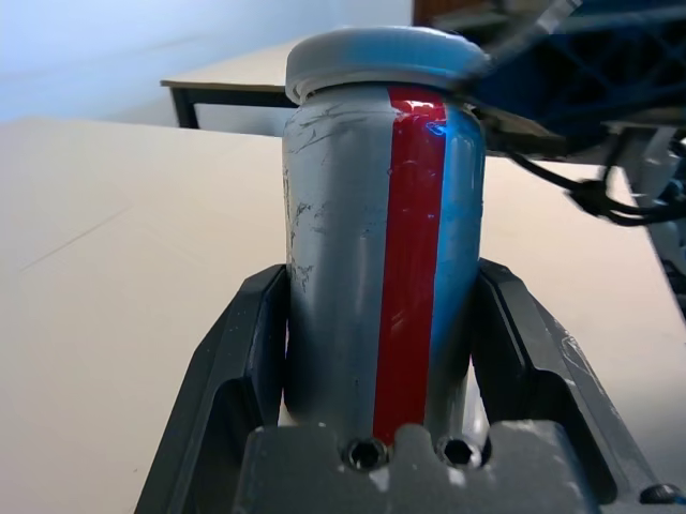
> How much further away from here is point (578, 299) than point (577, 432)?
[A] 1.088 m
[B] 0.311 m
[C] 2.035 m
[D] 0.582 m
B
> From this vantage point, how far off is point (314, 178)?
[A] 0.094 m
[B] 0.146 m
A
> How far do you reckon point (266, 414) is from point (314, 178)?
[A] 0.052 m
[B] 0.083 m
A
